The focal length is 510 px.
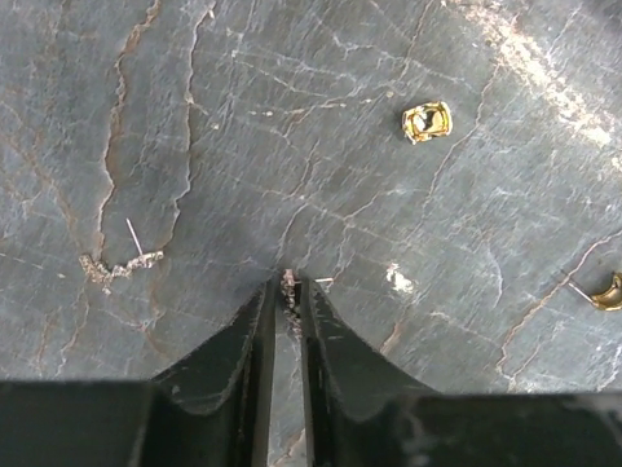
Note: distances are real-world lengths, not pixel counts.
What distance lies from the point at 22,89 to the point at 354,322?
11.6 cm

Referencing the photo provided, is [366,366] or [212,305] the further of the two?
[212,305]

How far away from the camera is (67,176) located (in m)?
0.142

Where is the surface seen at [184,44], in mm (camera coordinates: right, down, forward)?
(-33, -50, 131)

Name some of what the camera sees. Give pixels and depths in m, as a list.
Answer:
- thin pin (141,260): 0.147 m
- gold crescent earring (612,293): 0.149 m

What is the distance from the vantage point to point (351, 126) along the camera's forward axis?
0.138 metres

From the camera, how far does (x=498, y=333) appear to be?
0.514 ft

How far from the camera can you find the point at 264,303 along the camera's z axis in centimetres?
12.8

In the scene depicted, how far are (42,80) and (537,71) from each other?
132mm

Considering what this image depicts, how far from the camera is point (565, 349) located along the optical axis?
158mm

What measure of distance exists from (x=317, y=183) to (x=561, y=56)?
7.1cm

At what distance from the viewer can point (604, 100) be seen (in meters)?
0.136

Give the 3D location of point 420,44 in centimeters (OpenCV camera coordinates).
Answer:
(2.8, -4.9, 13.2)

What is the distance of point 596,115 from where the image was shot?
0.137 m

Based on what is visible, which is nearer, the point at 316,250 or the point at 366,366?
the point at 366,366

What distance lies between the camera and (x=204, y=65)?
133 millimetres

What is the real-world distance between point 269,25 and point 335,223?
0.056 metres
